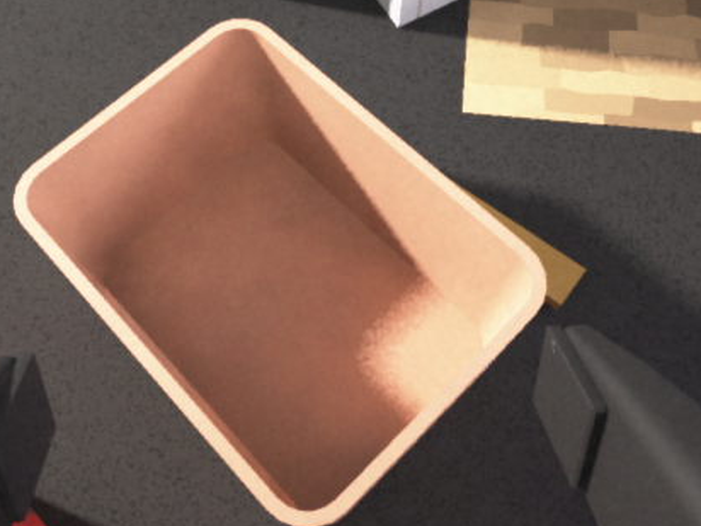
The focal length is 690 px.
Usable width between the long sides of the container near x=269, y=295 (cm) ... 7.5
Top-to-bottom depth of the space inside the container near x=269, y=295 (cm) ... 6.0
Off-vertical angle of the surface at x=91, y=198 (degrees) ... 0
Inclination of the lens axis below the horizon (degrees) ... 70
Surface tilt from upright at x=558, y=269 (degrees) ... 90
